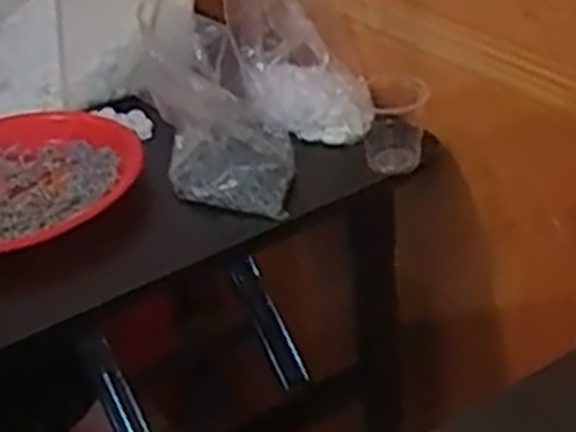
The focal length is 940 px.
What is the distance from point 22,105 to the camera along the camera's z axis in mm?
1016

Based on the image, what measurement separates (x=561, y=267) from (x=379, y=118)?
0.207m

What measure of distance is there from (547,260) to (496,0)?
270 millimetres

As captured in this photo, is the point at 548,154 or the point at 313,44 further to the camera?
the point at 313,44

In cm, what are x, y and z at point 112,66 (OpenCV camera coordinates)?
(-18.2, -15.5, 97.9)

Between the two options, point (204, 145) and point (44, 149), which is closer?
point (204, 145)

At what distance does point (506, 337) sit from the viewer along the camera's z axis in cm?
87.3

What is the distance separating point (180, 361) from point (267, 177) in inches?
11.28

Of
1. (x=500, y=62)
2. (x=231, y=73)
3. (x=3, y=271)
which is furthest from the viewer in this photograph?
(x=500, y=62)

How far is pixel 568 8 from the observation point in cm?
67.6

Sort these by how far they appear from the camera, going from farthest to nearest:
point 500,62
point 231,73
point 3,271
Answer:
point 500,62
point 231,73
point 3,271

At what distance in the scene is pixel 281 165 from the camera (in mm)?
816

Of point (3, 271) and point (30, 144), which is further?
point (30, 144)

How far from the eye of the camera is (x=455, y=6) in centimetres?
92.9

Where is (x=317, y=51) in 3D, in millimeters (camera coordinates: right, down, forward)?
(28, -159, 914)

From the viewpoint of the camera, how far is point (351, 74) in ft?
3.118

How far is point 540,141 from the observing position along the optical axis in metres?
0.793

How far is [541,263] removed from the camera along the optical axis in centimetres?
83.4

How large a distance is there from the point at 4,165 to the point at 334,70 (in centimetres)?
33.7

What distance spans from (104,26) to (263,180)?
282 millimetres

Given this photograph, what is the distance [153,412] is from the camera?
3.348ft

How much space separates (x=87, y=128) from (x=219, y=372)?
291mm

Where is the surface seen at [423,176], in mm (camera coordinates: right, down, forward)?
(123, -36, 853)
